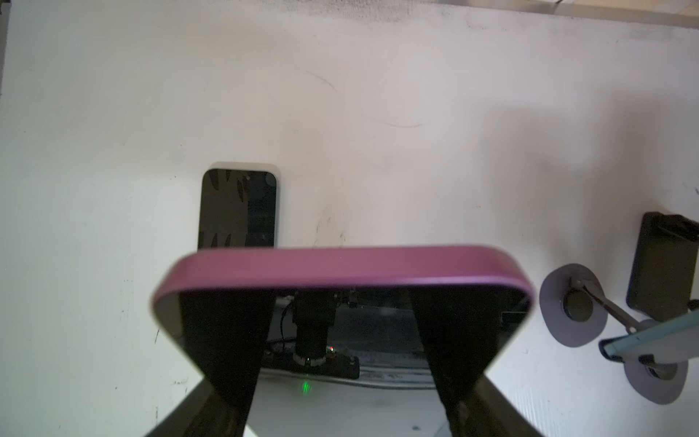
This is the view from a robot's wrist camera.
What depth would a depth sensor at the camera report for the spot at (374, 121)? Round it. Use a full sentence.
The spot at (374, 121) is at a depth of 0.27 meters.
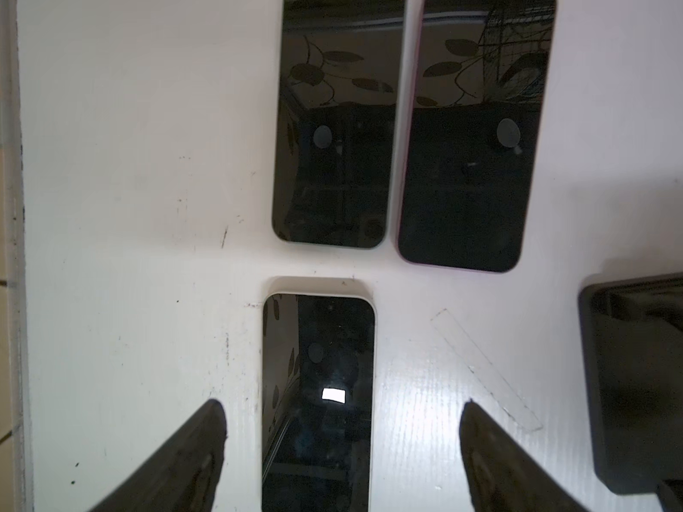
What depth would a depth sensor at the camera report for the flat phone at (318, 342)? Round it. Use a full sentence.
The flat phone at (318, 342) is at a depth of 0.18 meters.
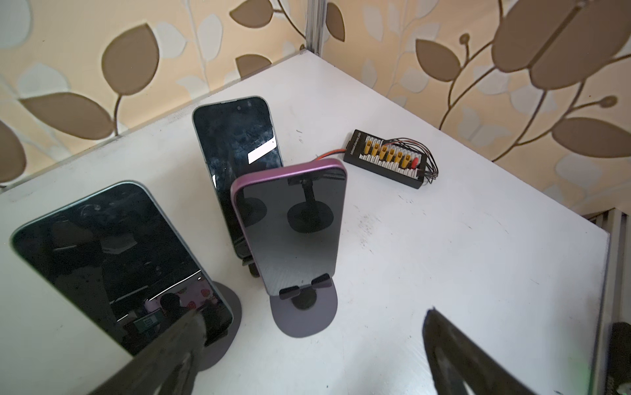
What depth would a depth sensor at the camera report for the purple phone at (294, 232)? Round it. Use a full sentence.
The purple phone at (294, 232) is at a depth of 0.16 meters.
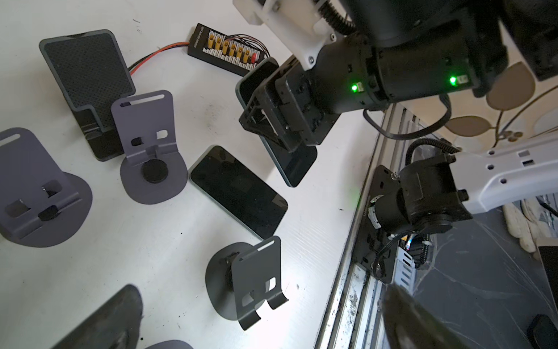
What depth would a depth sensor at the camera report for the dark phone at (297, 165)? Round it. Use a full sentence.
The dark phone at (297, 165) is at a depth of 0.32 meters.
